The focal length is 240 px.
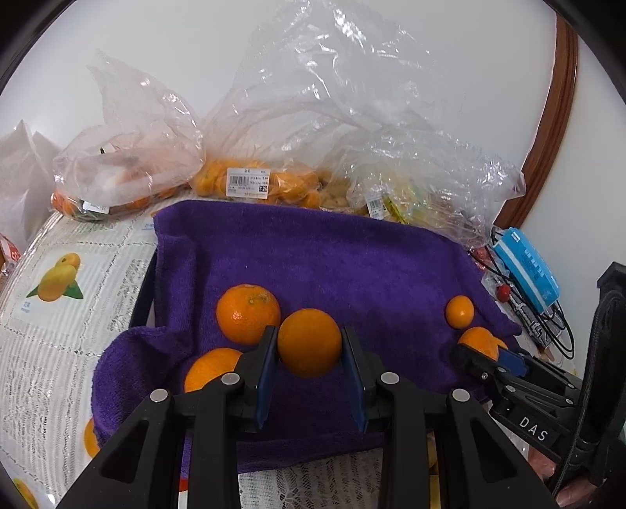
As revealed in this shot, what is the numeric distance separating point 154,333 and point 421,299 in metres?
0.23

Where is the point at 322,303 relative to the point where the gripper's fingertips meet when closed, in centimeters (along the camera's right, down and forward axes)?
(1.2, -0.9, 6.8)

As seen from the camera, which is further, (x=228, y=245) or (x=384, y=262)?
(x=384, y=262)

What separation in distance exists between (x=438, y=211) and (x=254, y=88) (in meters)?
0.25

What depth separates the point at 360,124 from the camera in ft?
0.39

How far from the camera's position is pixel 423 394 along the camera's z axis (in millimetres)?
69

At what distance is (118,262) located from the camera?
17.4 cm

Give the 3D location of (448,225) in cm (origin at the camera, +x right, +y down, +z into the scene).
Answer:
(18.1, -6.0, 27.0)

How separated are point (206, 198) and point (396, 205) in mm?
238

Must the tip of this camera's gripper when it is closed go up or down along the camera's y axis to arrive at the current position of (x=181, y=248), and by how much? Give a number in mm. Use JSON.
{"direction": "up", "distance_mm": 53}

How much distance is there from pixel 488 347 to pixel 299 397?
155mm

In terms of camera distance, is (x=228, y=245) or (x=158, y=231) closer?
(x=158, y=231)

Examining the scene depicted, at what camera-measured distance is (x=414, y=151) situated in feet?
0.71

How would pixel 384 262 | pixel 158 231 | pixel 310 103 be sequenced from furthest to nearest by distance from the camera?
1. pixel 384 262
2. pixel 158 231
3. pixel 310 103

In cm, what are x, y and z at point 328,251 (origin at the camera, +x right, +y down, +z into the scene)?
(2.0, -2.0, 24.8)

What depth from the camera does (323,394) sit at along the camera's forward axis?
0.468 ft

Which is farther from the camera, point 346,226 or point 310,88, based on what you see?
point 346,226

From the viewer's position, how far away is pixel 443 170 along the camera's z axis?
0.688 ft

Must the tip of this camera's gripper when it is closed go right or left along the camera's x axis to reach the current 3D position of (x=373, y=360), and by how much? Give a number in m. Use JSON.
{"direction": "right", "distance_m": 0.026}

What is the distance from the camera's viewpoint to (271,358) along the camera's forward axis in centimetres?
9.3

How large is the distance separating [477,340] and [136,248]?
0.32 m

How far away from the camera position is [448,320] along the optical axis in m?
0.21

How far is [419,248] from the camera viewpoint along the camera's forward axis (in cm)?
27.7

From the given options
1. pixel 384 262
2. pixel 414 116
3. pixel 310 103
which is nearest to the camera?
pixel 310 103

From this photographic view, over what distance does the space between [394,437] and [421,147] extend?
250mm

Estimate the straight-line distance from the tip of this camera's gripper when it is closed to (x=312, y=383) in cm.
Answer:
4.2

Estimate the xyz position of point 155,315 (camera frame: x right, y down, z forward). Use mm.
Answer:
(-106, 30, 141)
